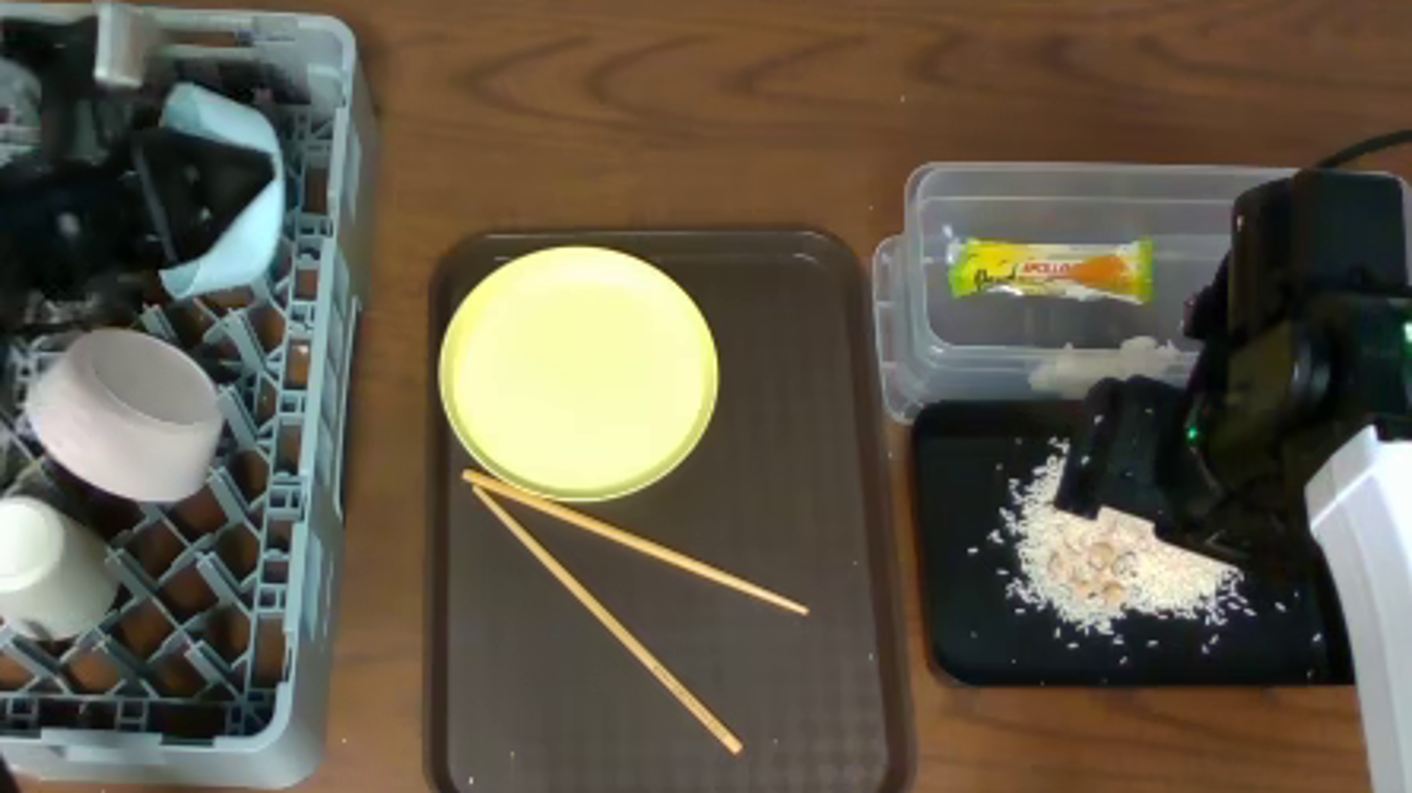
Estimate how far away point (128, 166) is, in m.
0.699
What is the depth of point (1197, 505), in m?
0.645
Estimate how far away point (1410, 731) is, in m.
0.449
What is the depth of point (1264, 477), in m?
0.582
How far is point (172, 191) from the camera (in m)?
0.727
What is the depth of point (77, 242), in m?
0.694
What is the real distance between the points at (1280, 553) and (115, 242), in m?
0.566
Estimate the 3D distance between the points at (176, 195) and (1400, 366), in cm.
53.5
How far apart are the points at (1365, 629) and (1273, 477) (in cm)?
11.0
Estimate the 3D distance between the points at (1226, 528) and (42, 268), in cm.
56.1
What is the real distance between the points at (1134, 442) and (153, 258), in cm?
47.8
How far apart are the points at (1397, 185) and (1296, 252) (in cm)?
4.4
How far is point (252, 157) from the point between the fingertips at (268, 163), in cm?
1.6
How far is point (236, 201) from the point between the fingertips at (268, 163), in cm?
3.6
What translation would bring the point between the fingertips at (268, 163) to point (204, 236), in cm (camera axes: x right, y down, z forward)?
-2.5, 4.7, -4.6
